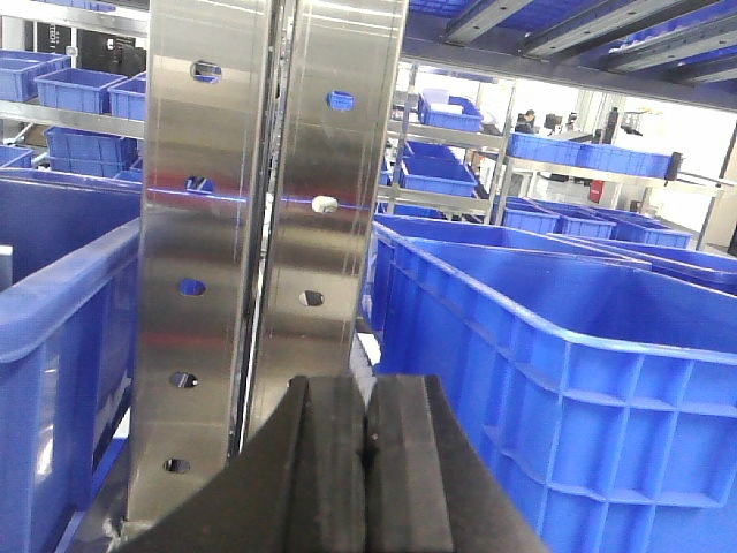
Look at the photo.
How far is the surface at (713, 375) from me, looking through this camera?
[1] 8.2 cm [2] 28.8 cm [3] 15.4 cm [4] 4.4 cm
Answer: [2]
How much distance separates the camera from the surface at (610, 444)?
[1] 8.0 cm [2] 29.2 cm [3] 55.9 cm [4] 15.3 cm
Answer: [2]
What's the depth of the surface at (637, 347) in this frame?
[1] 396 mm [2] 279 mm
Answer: [2]
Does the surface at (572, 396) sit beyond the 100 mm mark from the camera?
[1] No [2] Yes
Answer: [2]
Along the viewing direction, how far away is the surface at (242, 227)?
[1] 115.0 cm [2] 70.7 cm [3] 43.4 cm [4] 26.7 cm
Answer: [4]
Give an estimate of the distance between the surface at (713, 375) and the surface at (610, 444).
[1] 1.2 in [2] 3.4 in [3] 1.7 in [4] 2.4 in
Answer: [4]
